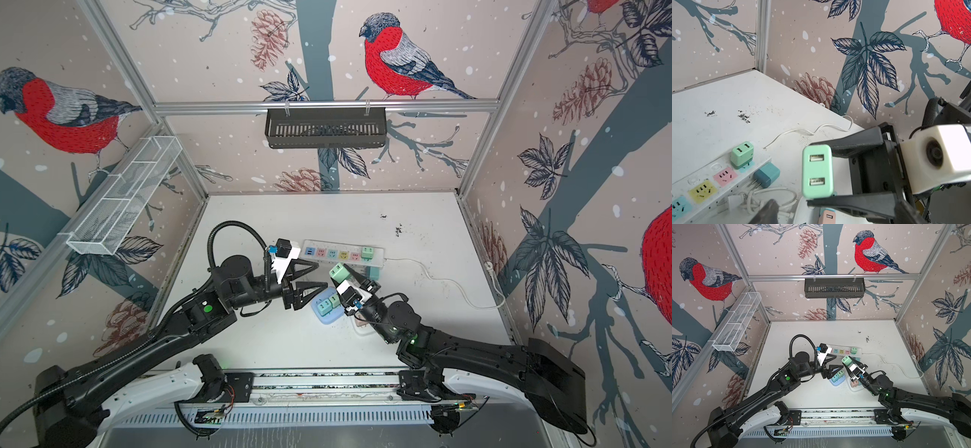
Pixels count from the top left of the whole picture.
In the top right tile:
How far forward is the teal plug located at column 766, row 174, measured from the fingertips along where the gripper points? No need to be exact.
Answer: 0.22 metres
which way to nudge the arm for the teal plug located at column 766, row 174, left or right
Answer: left
